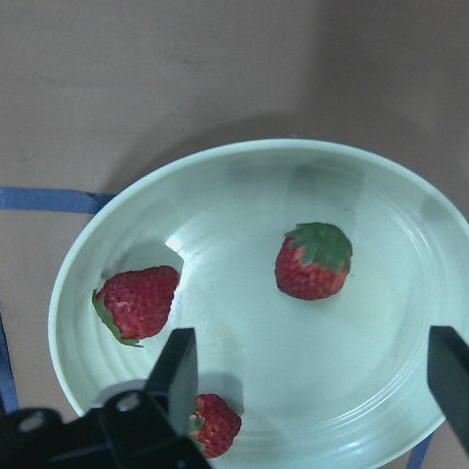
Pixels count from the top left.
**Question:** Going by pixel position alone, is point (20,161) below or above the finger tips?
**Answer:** above

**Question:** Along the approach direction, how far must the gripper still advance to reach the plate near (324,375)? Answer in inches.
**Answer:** around 3 in

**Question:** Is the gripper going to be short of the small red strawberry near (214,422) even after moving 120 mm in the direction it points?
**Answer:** nope

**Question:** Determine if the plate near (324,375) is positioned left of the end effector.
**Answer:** nope

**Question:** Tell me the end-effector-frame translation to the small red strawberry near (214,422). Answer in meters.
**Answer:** left by 0.04 m / down by 0.07 m / forward by 0.05 m

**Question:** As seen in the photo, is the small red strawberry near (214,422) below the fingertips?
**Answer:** yep

